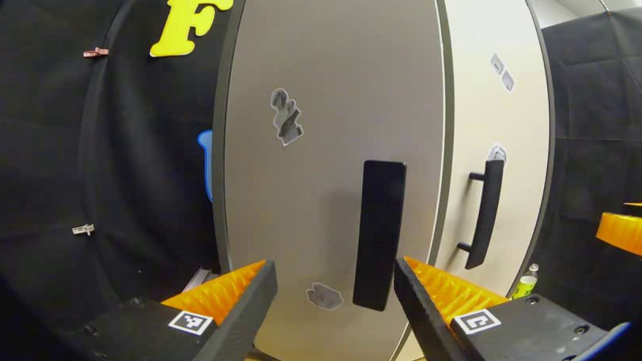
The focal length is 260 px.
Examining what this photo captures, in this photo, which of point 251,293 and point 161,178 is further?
point 161,178

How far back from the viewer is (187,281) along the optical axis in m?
0.861

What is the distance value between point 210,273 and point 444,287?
0.680 meters

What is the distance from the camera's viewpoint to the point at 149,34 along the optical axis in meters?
0.632

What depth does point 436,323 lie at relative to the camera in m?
0.076

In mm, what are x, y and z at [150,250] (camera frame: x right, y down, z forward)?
(-667, 343, 799)

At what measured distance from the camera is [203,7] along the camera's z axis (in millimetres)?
675

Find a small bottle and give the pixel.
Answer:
(524, 283)

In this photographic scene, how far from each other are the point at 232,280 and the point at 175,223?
0.860 m

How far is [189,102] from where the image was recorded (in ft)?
2.457

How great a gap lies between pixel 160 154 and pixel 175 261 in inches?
18.69

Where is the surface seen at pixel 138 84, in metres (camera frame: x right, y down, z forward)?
(-0.670, -0.357, 0.673)

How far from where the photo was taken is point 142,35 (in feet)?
2.044

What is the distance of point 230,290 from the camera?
0.372 feet

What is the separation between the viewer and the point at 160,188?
784 mm

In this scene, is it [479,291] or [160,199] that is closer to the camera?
[479,291]

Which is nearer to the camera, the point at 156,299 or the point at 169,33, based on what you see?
the point at 169,33

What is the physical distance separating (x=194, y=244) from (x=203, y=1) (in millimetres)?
1059
